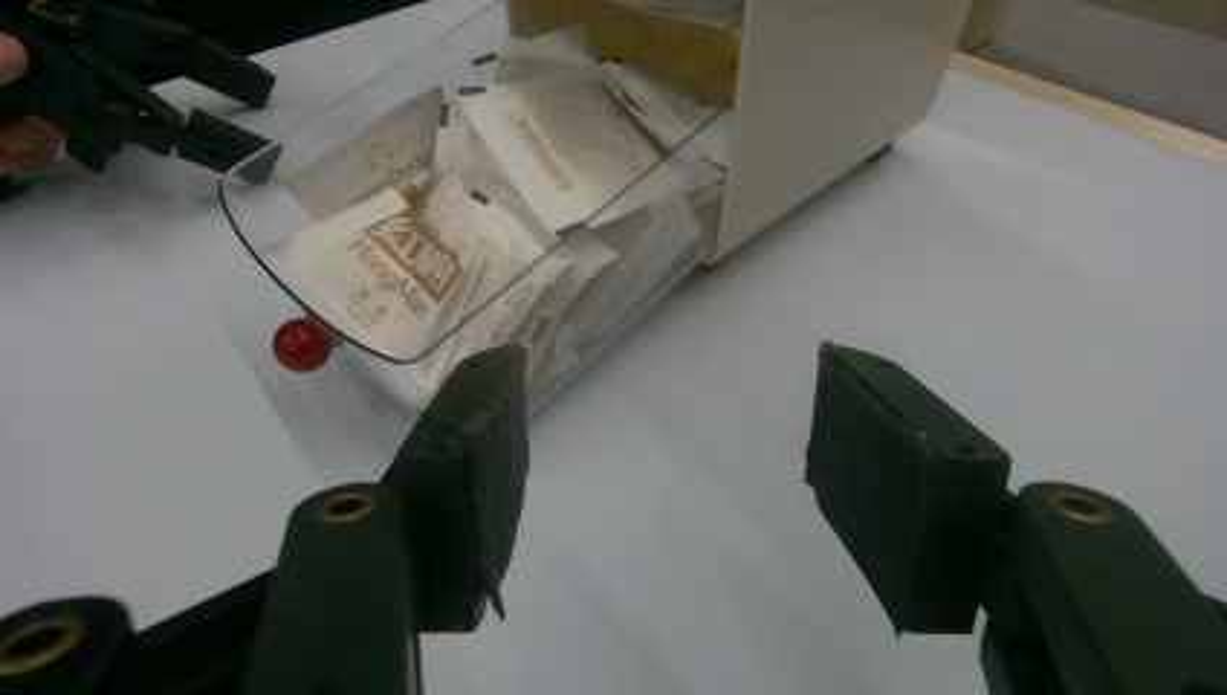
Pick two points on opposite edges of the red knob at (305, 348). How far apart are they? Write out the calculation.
Actual size ≈ 1.6 cm
Edge pixels: (279, 331), (325, 362)
Size in pixels = √((325 − 279)² + (362 − 331)²) = 55 px
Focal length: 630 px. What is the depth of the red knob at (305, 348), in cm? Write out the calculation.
Depth = focal length × actual size / size in pixels = 630 × 1.6 / 55 = 18.3 cm
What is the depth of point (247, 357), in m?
0.234
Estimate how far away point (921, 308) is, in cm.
24.4
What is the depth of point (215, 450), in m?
0.208
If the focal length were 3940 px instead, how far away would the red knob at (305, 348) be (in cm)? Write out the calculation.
Depth = focal length × actual size / size in pixels = 3940 × 1.6 / 55 = 114.6 cm
